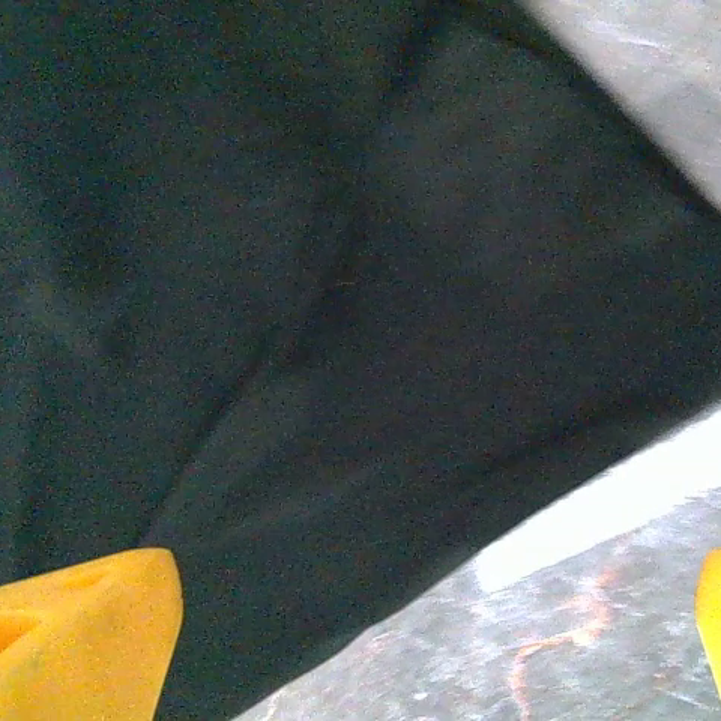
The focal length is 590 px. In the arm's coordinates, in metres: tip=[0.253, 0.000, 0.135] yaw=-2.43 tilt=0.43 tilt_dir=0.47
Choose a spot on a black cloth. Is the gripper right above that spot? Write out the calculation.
Black cloth: at (328, 281)
Spot straight below the gripper: (582, 346)
Gap right in the image ≈ -0.097 m
Gap up in the image ≈ 0.015 m
Image right, in the arm's axes = (cos(yaw), sin(yaw)) = (cos(-2.43), sin(-2.43)) = (-0.757, -0.653)
Image up, in the arm's axes = (-sin(yaw), cos(yaw)) = (0.653, -0.757)
Move = gap right × image right + gap up × image up = -0.097 × (-0.757, -0.653) + 0.015 × (0.653, -0.757) = (0.083, 0.052) m
Goal = tip + move = (0.253, 0.000) + (0.083, 0.052) = (0.336, 0.052) m
Distance to move = √(0.083² + 0.052²) = 0.098 m
Lined up (within 0.02 m)? 0.098 ≥ 0.02, so no
